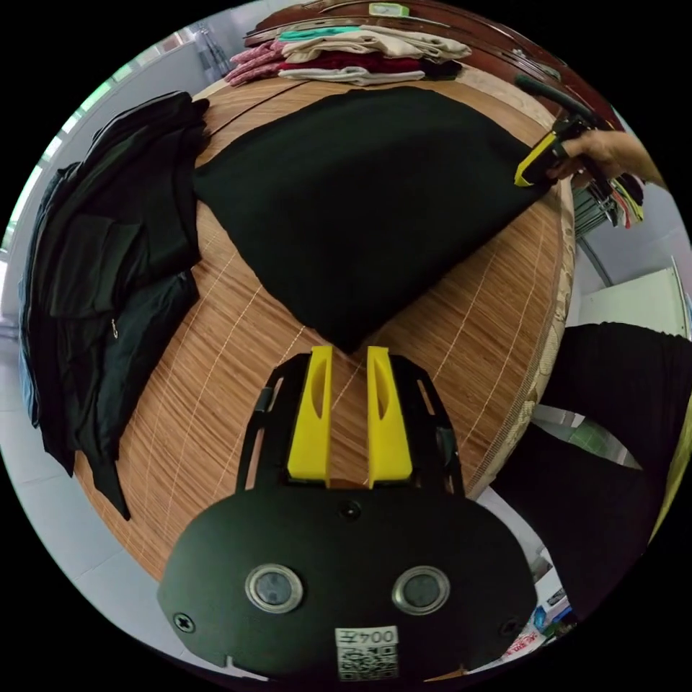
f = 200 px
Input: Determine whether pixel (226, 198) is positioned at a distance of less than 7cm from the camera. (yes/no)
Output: no
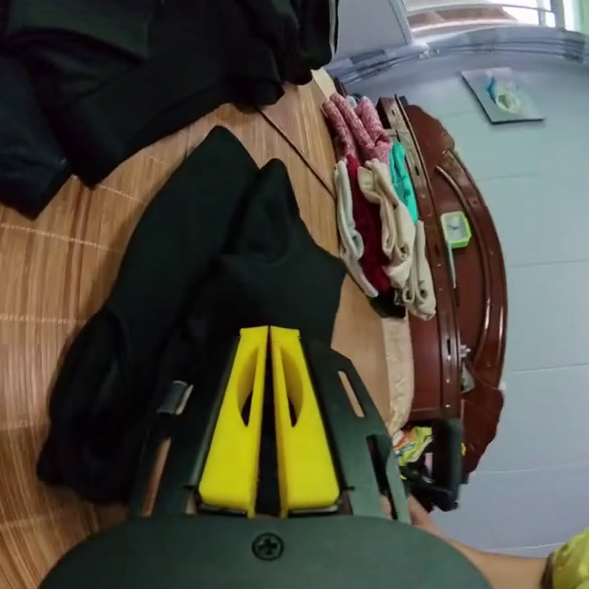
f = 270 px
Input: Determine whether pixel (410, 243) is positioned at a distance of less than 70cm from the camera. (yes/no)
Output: yes
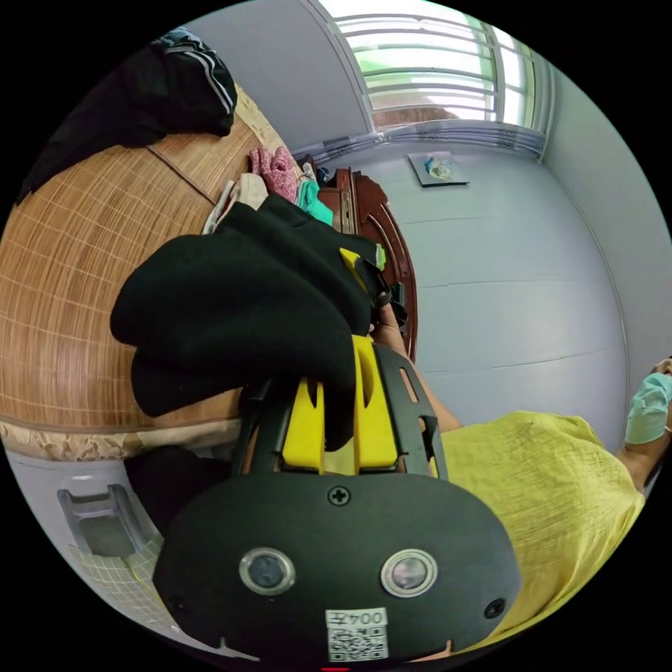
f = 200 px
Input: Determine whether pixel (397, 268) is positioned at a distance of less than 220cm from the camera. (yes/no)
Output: yes
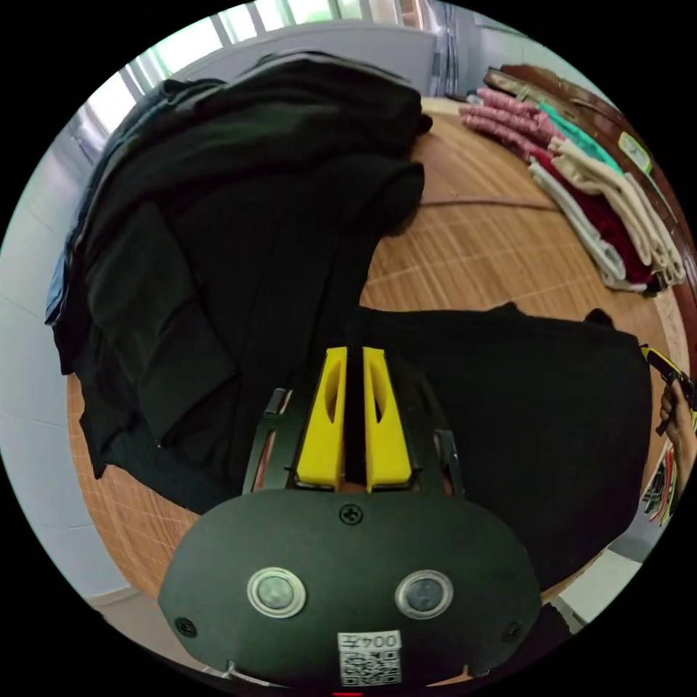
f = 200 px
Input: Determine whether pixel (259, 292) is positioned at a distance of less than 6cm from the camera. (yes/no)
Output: no
